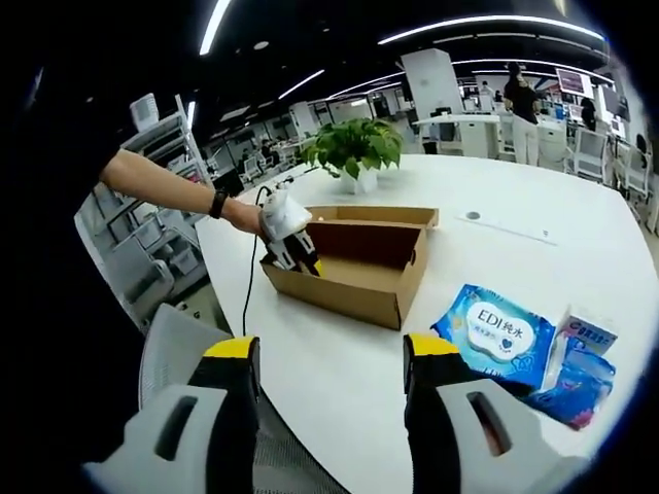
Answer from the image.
Q: Estimate the real-world distance between point (261,149) and point (403,96). (Unit: metres) Answer in a sentence.
A: It's about 4.20 m.
Q: Estimate the real-world distance between point (438,306) and point (477,155). (Unit: metres) Answer in a sentence.
A: It's about 3.09 m.
Q: Estimate the real-world distance between point (504,202) and point (308,126). (Unit: metres) Answer in a sentence.
A: It's about 6.15 m.
Q: Say the depth of point (261,149). (Unit: metres) Answer in a sentence.
A: I'd say 5.57 m.
